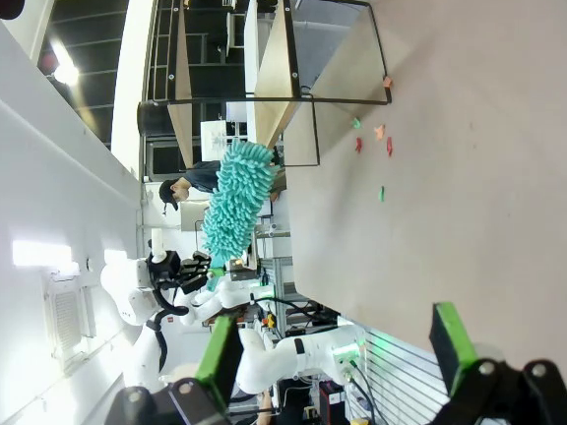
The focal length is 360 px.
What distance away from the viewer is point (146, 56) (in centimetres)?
508.8

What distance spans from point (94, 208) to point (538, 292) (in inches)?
165.53

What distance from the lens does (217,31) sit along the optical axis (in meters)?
5.33

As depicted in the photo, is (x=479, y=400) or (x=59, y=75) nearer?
(x=479, y=400)

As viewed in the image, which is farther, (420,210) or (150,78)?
(150,78)

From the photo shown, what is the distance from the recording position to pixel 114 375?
3662 mm

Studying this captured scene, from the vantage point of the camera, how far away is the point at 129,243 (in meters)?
4.93

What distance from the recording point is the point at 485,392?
0.255ft

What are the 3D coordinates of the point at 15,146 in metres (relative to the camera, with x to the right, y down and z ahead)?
(-1.992, -0.502, 2.108)

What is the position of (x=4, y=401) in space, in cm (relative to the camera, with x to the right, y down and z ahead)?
(-181.5, 121.3, 155.5)

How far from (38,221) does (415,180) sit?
2.96 meters

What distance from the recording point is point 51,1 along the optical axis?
4.63 meters

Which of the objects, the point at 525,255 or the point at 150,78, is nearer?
the point at 525,255

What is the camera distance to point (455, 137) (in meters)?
0.40

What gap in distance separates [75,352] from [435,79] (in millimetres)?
3546

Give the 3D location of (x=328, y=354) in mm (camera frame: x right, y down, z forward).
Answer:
(131, 417, 993)

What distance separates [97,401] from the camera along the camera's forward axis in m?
3.04

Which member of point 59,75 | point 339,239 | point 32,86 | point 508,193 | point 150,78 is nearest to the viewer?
point 508,193

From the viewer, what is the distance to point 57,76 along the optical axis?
3719 mm

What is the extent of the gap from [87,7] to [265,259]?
5.62m

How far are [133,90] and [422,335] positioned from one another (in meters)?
5.62

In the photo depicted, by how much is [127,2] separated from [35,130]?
399.9 cm

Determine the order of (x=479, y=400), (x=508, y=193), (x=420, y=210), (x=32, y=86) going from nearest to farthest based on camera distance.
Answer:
(x=479, y=400) → (x=508, y=193) → (x=420, y=210) → (x=32, y=86)
